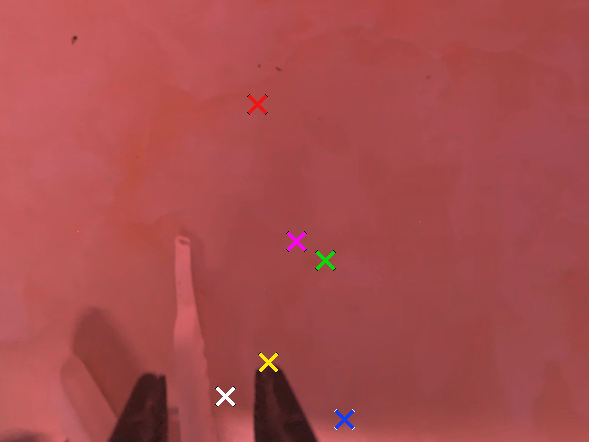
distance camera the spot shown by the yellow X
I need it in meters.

0.127

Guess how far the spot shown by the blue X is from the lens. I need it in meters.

0.129

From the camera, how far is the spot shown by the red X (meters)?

0.122

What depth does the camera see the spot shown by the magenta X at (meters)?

0.125

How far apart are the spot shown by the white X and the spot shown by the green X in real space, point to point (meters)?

0.038

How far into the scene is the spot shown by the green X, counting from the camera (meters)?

0.126

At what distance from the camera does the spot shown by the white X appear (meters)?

0.127

